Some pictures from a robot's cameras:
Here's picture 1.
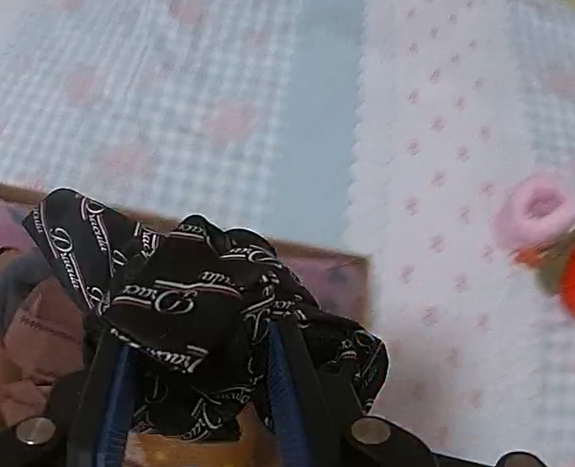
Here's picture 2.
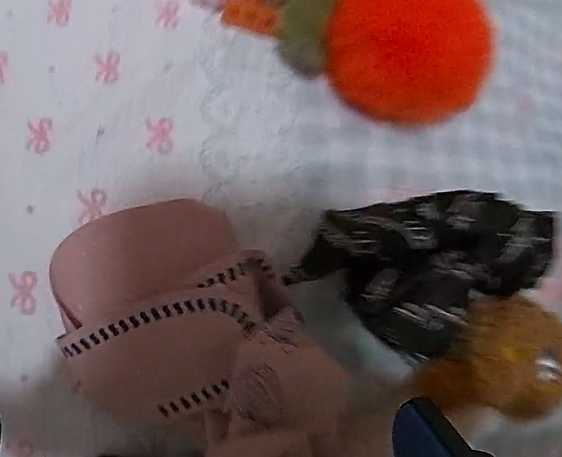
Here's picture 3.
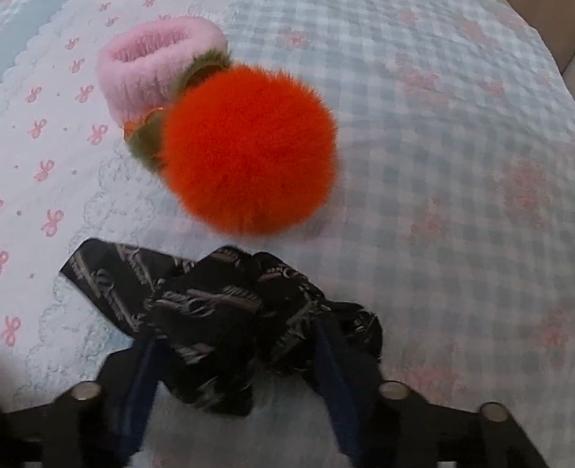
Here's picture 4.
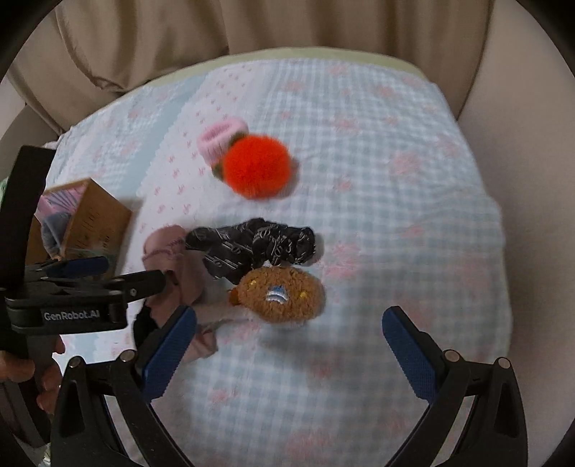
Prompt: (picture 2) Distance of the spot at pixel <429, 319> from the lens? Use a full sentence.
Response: From the lens, the spot at pixel <429, 319> is about 18.4 cm away.

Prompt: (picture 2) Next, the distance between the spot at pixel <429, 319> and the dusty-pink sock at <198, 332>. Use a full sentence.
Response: As the crow flies, the spot at pixel <429, 319> to the dusty-pink sock at <198, 332> is 9.1 cm.

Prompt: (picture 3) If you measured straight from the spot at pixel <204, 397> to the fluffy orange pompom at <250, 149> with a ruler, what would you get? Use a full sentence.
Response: The fluffy orange pompom at <250, 149> lies at a distance from the spot at pixel <204, 397> of about 9.0 cm.

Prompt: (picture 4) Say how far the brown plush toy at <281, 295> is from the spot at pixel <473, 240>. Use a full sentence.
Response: Measured in 3D, the distance from the brown plush toy at <281, 295> to the spot at pixel <473, 240> is 22.2 cm.

